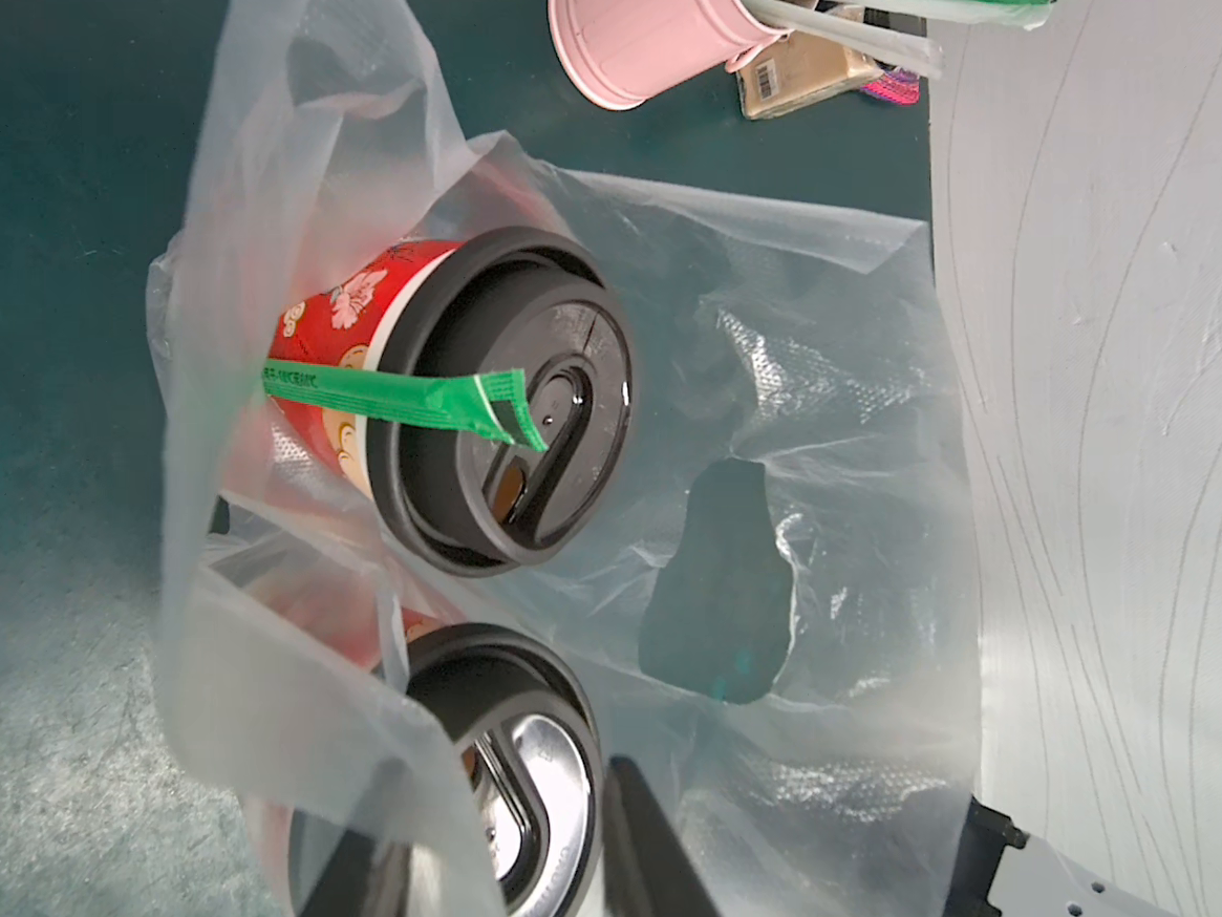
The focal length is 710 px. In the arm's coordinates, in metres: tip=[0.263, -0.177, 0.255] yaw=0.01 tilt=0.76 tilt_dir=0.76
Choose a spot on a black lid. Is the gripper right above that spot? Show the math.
Black lid: pixel (512, 305)
Where the gripper would land: (178, 554)
Error right in the image ≈ 0.043 m
Error up in the image ≈ 0.076 m
Image right, in the arm's axes = (cos(yaw), sin(yaw)) = (cos(0.01), sin(0.01)) = (1.000, 0.010)
Image up, in the arm's axes = (-sin(yaw), cos(yaw)) = (-0.010, 1.000)
Move = error right * image right + error up * image up = 0.043 * (1.000, 0.010) + 0.076 * (-0.010, 1.000) = (0.042, 0.076) m
Goal = tip + move = (0.263, -0.177) + (0.042, 0.076) = (0.305, -0.101) m
Length of the move = sqrt(0.042^2 + 0.076^2) = 0.087 m
Lined up (within 0.02 m)? 0.087 >= 0.02, so no
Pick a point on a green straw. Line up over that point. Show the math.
Green straw: pixel (485, 401)
Where the gripper would land: (178, 554)
Error right in the image ≈ 0.022 m
Error up in the image ≈ 0.054 m
Image right, in the arm's axes = (cos(yaw), sin(yaw)) = (cos(0.01), sin(0.01)) = (1.000, 0.010)
Image up, in the arm's axes = (-sin(yaw), cos(yaw)) = (-0.010, 1.000)
Move = error right * image right + error up * image up = 0.022 * (1.000, 0.010) + 0.054 * (-0.010, 1.000) = (0.021, 0.054) m
Goal = tip + move = (0.263, -0.177) + (0.021, 0.054) = (0.284, -0.123) m
Length of the move = sqrt(0.021^2 + 0.054^2) = 0.058 m
Lined up to begin with (within 0.02 m)? 0.058 >= 0.02, so no
